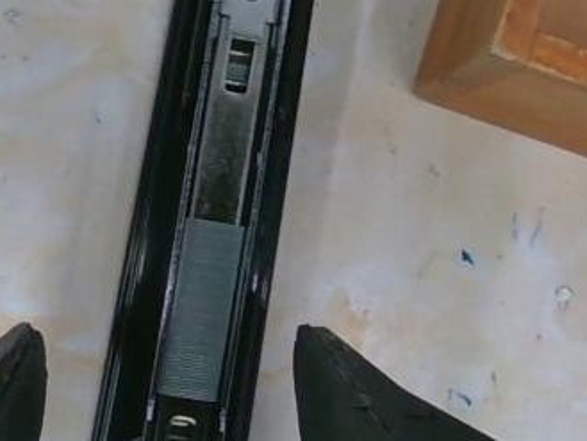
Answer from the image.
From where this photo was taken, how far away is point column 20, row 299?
approximately 6.9 inches

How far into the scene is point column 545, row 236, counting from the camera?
approximately 7.7 inches

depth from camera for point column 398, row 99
approximately 7.5 inches

